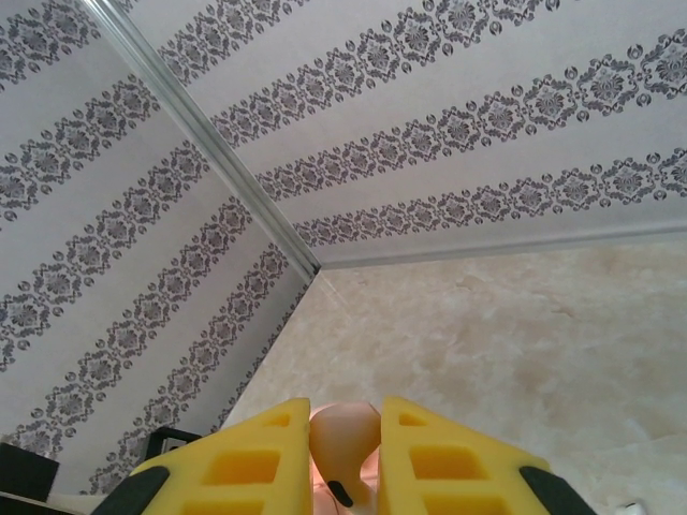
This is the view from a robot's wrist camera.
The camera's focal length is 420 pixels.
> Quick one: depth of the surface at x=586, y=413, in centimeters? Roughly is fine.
43 centimeters or so.
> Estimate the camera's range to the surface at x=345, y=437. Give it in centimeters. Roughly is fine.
9 centimeters or so.
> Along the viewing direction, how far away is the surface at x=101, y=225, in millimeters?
Roughly 667 millimeters from the viewpoint.
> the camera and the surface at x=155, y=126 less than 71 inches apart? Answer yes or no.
Yes.
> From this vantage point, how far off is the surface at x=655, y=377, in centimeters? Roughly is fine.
Close to 42 centimeters.
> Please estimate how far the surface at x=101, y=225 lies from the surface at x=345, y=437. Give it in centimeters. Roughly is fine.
That's roughly 70 centimeters.
